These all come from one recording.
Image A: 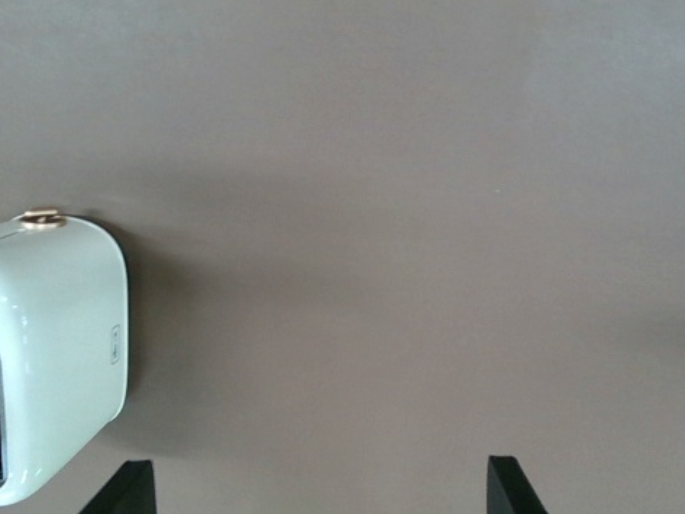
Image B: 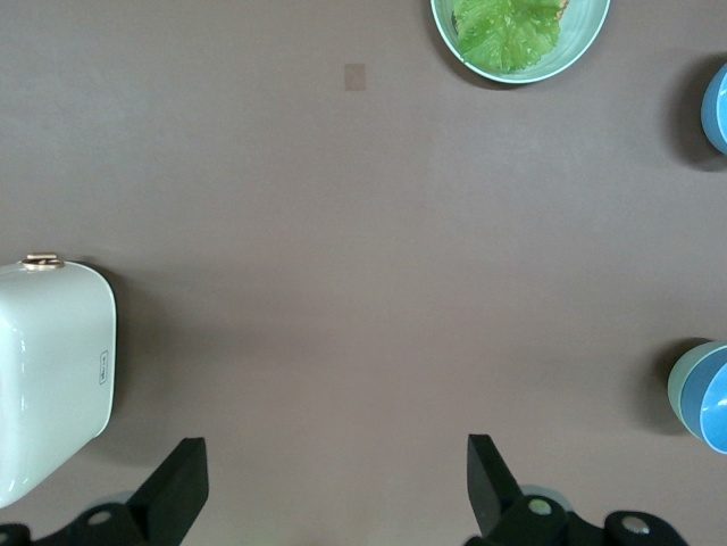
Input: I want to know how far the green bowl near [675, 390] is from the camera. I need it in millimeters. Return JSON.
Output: {"estimate_mm": 546}
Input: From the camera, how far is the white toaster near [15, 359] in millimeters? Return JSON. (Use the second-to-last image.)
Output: {"estimate_mm": 439}
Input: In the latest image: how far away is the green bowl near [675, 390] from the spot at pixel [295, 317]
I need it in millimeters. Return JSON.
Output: {"estimate_mm": 486}
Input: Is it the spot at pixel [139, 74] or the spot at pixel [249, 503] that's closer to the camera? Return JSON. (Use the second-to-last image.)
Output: {"estimate": "spot at pixel [139, 74]"}
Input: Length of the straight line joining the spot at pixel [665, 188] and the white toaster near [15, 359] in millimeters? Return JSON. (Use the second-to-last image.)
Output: {"estimate_mm": 562}
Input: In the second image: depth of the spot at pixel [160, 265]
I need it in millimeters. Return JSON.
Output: {"estimate_mm": 541}
